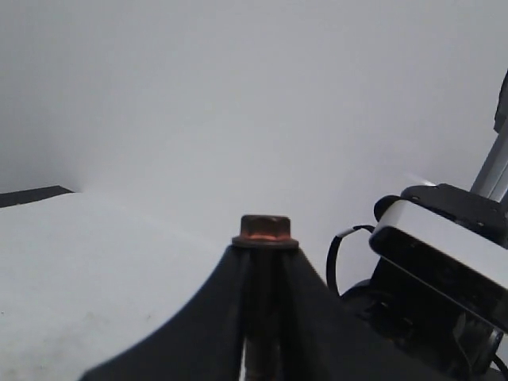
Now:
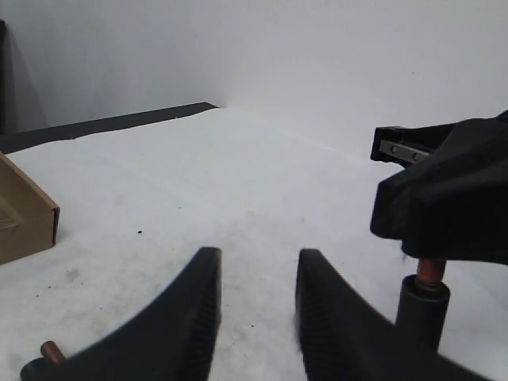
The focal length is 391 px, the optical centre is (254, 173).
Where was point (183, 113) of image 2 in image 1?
[28, 199]
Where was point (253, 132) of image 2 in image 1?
[109, 220]
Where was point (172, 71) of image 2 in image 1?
[22, 152]
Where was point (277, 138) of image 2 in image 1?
[135, 225]
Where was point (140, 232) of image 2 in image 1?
out of view
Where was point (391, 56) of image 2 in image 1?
[240, 153]
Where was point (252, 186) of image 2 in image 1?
[97, 282]
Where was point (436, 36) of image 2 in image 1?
[275, 140]
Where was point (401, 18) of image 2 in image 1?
[247, 122]
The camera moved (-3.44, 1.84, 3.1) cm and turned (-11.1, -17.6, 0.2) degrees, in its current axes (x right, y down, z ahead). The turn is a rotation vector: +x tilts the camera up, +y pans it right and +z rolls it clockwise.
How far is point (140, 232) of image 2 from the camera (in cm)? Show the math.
Match in image 1: out of view, so can't triangulate
Estimated depth ≈ 40.9 cm
